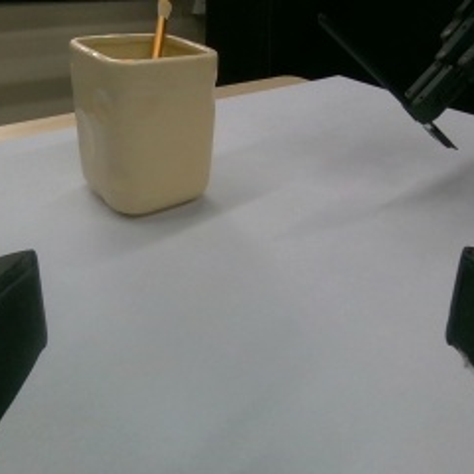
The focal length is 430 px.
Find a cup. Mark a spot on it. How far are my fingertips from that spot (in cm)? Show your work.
Where the fingertips would meet: pixel (240, 265), depth ~ 11.4 cm
Cup: pixel (145, 123), depth ~ 27.0 cm
Ahead = object depth - fingertip depth = 27.0 - 11.4 = 15.6 cm
Right of the fingertips ~ -4.7 cm
Down from the fingertips ~ -7.9 cm
Straight-line distance = sqrt(ahead**2 + right**2 + down**2) = sqrt(15.6**2 + (-4.7)**2 + (-7.9)**2) = 18.1 cm
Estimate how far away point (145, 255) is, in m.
0.279
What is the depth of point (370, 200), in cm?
35.8
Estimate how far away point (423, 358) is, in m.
0.220
